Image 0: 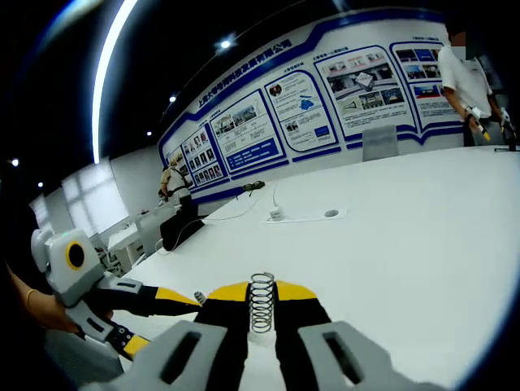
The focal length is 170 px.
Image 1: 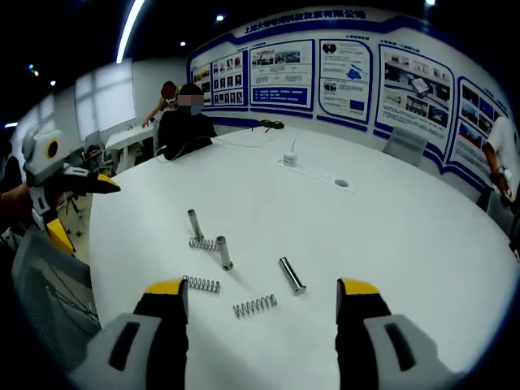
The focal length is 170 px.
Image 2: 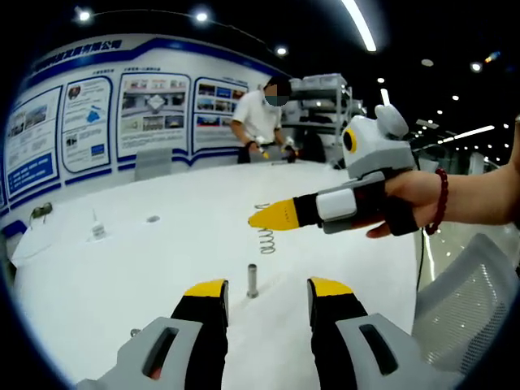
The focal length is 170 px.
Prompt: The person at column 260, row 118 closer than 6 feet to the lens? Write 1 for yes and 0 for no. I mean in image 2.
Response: 1

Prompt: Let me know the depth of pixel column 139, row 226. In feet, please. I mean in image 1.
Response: 0.9

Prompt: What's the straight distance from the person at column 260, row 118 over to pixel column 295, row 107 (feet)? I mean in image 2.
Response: 4.7

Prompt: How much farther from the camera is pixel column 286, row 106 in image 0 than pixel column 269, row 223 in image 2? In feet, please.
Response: 6.0

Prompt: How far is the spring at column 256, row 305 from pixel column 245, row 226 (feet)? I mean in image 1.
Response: 0.5

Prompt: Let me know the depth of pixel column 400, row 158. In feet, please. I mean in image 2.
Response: 0.4

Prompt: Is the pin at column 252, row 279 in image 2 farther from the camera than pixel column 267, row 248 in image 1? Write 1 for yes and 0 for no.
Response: 0

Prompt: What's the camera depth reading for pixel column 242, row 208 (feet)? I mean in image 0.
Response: 2.7

